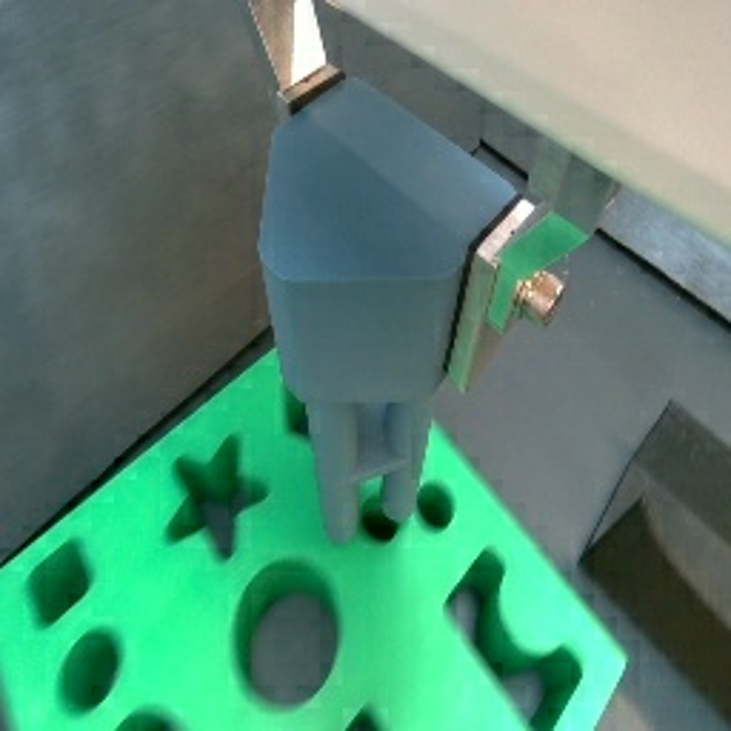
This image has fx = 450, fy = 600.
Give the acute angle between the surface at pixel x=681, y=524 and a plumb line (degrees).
88
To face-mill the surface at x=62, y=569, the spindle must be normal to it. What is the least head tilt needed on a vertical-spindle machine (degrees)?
80
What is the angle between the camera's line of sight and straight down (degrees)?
37
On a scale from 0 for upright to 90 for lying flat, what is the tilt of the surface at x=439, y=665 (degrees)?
89
